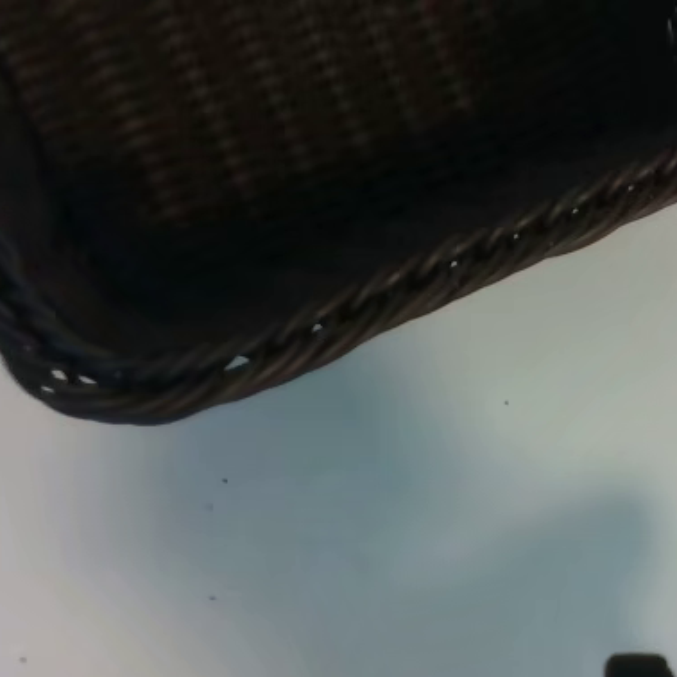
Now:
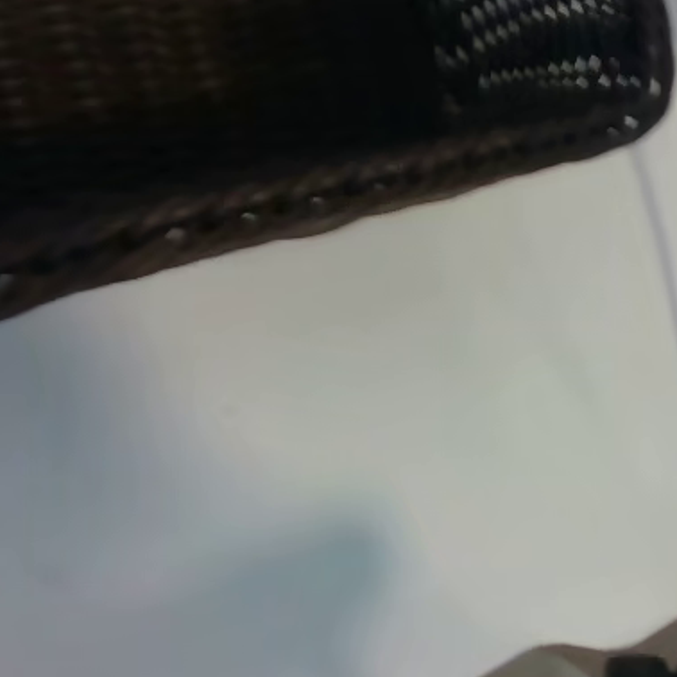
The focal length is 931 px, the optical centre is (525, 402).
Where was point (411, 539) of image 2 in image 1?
[675, 508]
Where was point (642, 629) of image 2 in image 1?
out of view
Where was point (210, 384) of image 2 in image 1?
[482, 380]
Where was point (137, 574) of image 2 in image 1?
[437, 555]
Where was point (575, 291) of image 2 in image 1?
out of view
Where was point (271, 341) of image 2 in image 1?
[531, 333]
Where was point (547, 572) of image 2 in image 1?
out of view
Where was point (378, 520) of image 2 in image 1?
[643, 491]
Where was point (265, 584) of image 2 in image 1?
[546, 558]
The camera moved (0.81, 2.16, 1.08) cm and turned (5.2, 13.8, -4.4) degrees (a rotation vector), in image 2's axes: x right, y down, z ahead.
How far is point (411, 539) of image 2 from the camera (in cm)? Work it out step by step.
Same point in image 1: (675, 508)
Lens distortion: small
With the camera's turn undone = (675, 508) rotated by (-5.2, -13.8, 4.4) degrees = (438, 596)
Shift in y = 596 - 539 = 57 px
Pixels from centre = 596 - 402 = 194 px
Depth = (focal length * move down - pixels from centre * move ahead) / shift = (931 * 2.16 - 194 * 1.08) / 57 = (2010.96 - 209.52) / 57 = 1801.44 / 57 = 31.6 cm
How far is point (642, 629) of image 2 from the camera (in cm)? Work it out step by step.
Same point in image 1: out of view, so can't triangulate
Depth by eye ~ 37.2 cm
